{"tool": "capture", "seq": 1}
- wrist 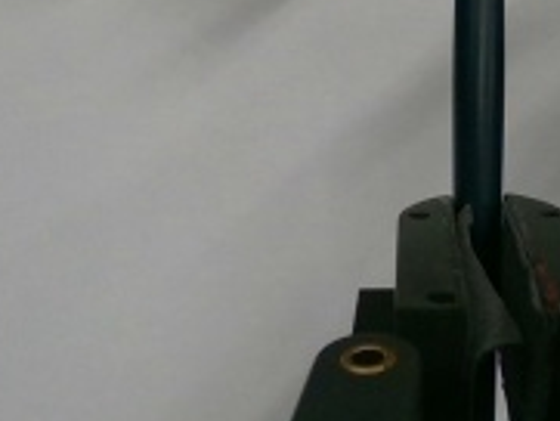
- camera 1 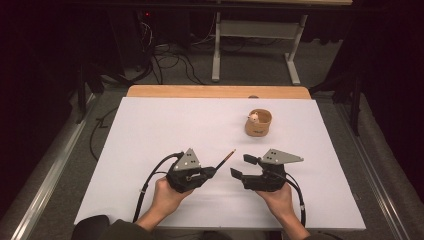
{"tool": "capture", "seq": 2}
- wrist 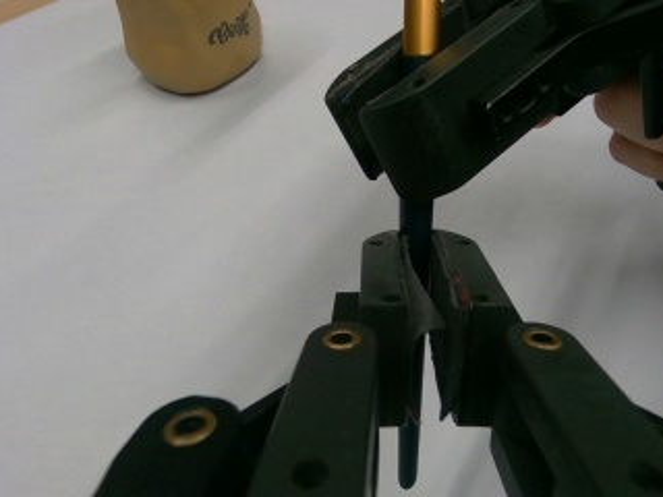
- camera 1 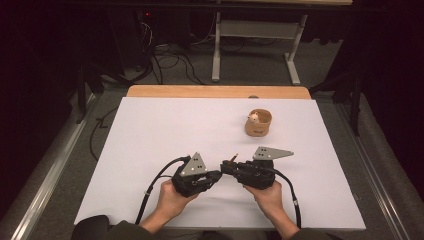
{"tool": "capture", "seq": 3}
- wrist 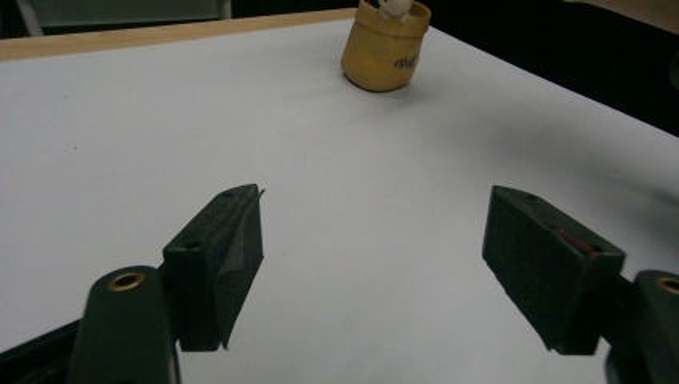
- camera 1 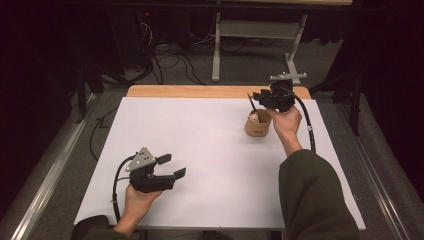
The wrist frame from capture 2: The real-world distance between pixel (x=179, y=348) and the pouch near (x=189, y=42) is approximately 7.0 inches.
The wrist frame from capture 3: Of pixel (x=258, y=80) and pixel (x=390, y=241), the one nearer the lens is pixel (x=390, y=241).
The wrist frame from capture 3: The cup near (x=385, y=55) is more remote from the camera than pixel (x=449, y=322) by 6.1 inches.
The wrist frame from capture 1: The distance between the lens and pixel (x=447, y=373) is 2.8 inches.
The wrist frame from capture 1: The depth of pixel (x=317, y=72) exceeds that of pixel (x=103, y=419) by 3.1 inches.
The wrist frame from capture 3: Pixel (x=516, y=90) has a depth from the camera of 17.9 inches.
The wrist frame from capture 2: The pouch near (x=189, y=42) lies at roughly 10.4 inches from the camera.
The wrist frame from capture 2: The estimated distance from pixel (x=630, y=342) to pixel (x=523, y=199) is 3.4 inches.
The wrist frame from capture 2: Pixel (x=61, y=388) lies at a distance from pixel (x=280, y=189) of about 5.1 inches.
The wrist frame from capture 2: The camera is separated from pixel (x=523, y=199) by 9.1 inches.
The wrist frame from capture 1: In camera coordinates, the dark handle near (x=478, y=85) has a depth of 3.4 inches.
